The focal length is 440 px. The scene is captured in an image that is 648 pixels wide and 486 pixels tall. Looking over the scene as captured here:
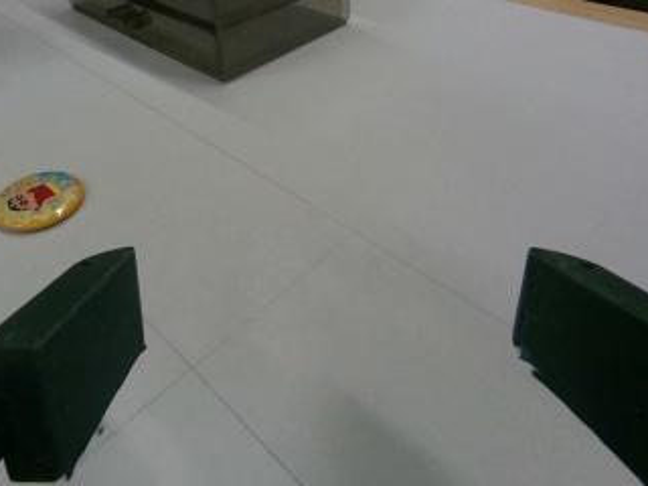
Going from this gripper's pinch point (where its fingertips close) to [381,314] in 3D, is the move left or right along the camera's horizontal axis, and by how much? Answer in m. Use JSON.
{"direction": "right", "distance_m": 0.023}

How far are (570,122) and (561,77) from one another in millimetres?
53

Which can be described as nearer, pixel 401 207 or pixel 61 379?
pixel 61 379

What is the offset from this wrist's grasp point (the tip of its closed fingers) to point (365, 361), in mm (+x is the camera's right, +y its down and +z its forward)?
(15, 36, 47)

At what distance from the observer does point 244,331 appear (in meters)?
0.167

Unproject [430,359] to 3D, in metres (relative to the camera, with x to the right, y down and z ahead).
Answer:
(0.038, 0.042, 0.161)

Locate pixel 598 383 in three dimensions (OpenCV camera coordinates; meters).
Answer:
(0.046, 0.024, 0.078)

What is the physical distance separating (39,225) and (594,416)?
0.221 metres

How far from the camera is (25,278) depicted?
7.15 inches

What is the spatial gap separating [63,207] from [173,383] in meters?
0.113

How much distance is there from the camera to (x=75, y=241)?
0.197 m

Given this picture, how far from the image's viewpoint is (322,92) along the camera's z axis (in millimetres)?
287

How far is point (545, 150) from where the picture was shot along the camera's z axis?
246 millimetres

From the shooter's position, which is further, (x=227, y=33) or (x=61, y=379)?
(x=227, y=33)

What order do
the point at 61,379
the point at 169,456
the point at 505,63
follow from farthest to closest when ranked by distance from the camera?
the point at 505,63
the point at 169,456
the point at 61,379

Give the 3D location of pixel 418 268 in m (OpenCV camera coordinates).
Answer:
(0.039, 0.011, 0.190)

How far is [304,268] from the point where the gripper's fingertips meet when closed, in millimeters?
76

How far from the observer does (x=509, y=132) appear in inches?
10.13

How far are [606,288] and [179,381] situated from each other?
131 millimetres

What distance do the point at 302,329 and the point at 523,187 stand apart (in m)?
0.135

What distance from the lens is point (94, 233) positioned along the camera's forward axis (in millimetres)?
200

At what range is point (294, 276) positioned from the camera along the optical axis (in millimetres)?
186

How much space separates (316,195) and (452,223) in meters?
0.065

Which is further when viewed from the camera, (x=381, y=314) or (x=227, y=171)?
(x=227, y=171)

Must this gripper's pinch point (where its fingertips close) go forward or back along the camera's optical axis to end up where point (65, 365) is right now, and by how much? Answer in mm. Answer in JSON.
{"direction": "back", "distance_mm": 49}

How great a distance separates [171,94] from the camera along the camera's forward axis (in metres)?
0.287

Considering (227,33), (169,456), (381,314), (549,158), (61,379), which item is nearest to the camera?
(61,379)
